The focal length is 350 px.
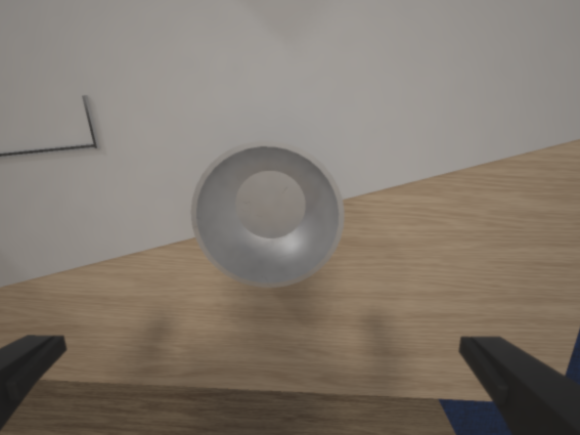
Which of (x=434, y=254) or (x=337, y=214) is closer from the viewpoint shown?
(x=337, y=214)

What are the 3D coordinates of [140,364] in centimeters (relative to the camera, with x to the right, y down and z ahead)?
(-11.4, 11.2, 26.4)

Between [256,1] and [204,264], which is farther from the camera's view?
[204,264]

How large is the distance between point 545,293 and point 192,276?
9.54 inches

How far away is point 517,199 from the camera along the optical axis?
0.224 meters

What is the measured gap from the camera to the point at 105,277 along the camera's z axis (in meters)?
0.242

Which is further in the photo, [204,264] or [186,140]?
[204,264]

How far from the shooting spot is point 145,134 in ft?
0.697

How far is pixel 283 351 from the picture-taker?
25.9 centimetres

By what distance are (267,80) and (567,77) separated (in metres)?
0.171

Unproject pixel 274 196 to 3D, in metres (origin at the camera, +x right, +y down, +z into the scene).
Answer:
(-0.010, -0.014, 0.219)

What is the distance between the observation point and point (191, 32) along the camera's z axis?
0.642 ft

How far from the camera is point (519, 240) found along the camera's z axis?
0.232 meters

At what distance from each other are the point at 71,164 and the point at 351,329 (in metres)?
0.218

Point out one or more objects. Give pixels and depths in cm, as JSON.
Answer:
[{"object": "hex key", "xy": [48, 149], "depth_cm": 21.3}, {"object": "bowl", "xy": [267, 214], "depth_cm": 22.3}]

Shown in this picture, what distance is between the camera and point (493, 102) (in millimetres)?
206

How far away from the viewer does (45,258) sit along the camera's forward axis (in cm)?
23.7

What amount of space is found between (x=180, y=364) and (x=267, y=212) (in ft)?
0.458
